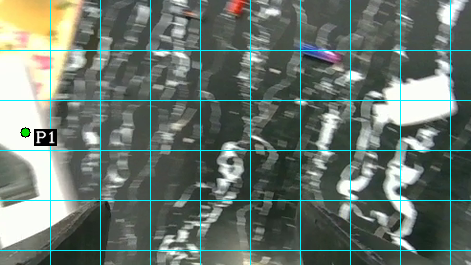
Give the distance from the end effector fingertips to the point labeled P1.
approx 4.8 inches
